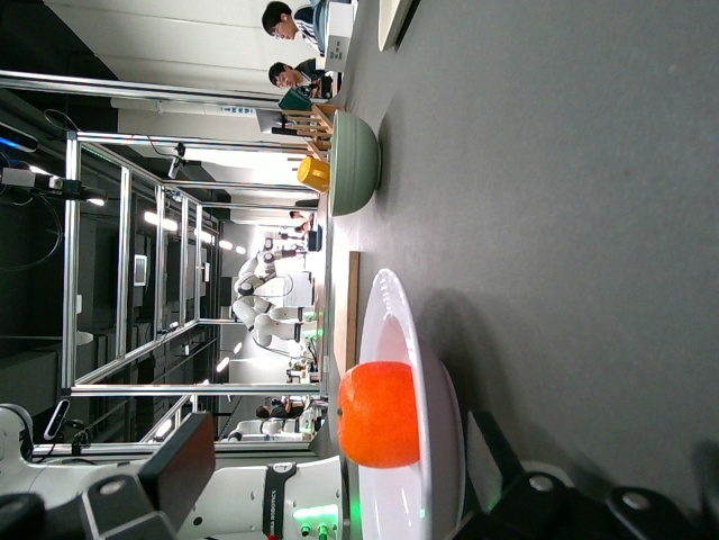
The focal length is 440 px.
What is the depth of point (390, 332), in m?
0.31
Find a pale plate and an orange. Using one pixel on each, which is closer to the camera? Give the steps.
Pale plate: pixel (393, 505), depth ≈ 30.4 cm
Orange: pixel (378, 428), depth ≈ 25.4 cm
Compare the depths: 25.4 < 30.4
Answer: orange
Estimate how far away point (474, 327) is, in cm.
21.8
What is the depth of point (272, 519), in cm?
74.4
